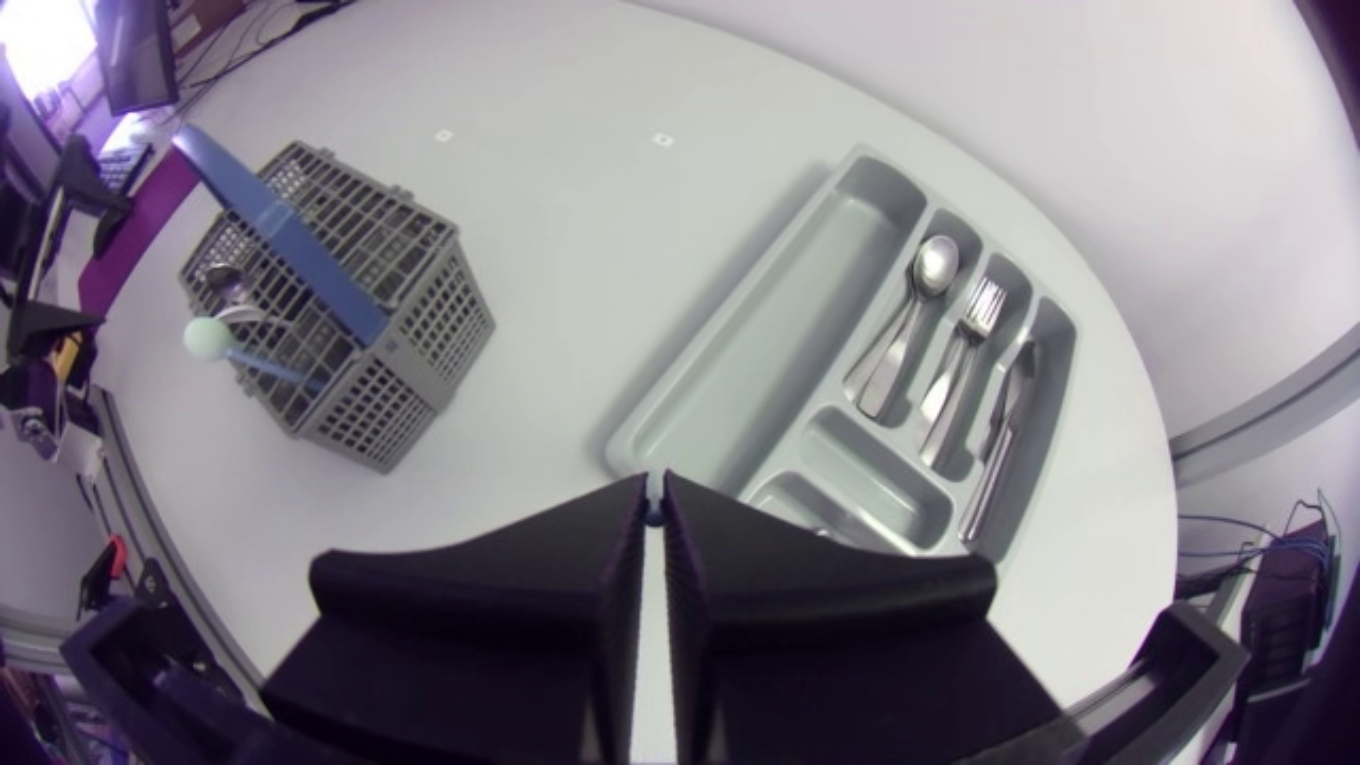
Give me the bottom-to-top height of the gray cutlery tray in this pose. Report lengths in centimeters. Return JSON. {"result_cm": 5.3}
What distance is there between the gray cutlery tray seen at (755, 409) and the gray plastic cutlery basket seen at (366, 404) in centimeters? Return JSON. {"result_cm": 25.3}
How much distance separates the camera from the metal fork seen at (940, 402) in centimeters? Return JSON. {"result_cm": 34.6}
